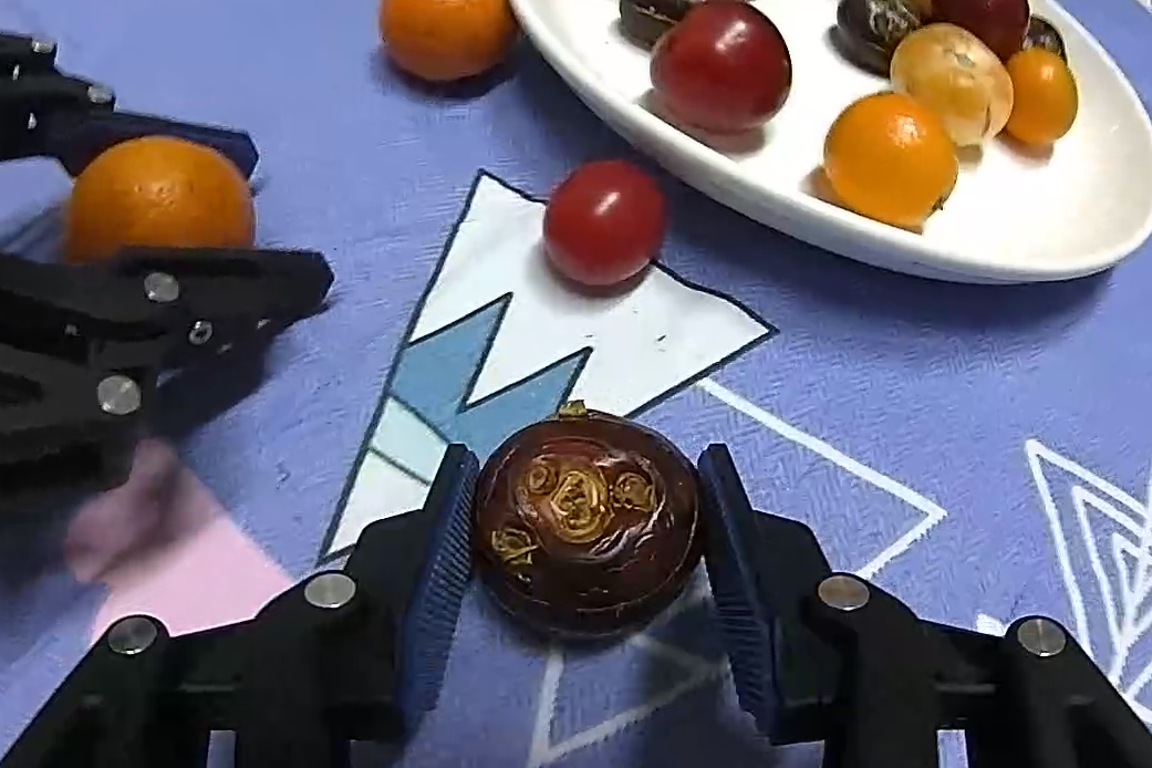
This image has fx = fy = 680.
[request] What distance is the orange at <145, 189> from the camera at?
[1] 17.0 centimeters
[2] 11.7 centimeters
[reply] 2
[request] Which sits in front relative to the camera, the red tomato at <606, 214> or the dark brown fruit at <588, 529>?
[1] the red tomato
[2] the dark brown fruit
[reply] 2
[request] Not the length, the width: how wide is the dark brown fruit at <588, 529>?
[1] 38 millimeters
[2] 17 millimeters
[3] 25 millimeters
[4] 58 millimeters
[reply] 1
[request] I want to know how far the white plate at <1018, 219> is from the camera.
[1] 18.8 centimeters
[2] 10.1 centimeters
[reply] 1
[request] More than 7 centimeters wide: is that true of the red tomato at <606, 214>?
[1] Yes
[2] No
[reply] 2
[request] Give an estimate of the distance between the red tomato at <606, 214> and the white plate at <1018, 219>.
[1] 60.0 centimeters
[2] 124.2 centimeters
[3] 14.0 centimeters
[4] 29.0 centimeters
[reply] 3
